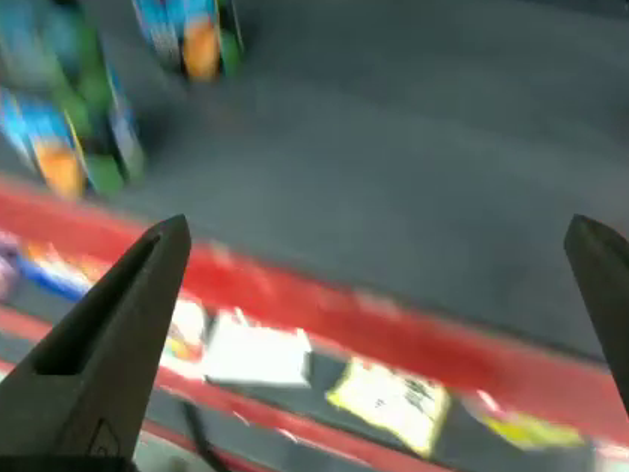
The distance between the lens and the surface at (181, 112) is 35 cm.
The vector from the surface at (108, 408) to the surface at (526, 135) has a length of 31 cm.
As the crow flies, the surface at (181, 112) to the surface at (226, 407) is 46 cm.
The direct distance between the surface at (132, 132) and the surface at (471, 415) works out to 54 cm.
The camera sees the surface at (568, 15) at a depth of 39 cm.
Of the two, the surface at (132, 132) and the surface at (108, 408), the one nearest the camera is the surface at (108, 408).
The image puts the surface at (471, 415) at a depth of 62 cm.
